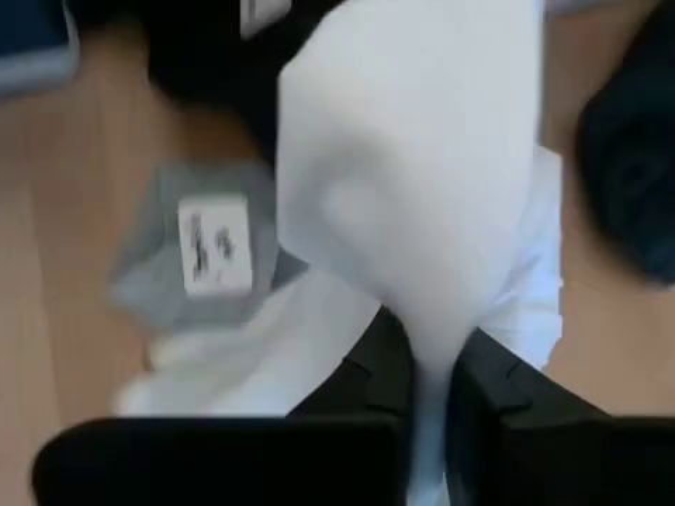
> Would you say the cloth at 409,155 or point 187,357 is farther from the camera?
point 187,357
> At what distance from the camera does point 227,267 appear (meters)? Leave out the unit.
0.285
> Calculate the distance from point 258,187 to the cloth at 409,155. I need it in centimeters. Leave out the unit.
22.8
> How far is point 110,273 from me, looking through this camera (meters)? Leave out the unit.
0.297
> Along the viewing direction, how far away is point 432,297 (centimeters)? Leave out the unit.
8.9
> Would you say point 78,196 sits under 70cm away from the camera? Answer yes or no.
Yes
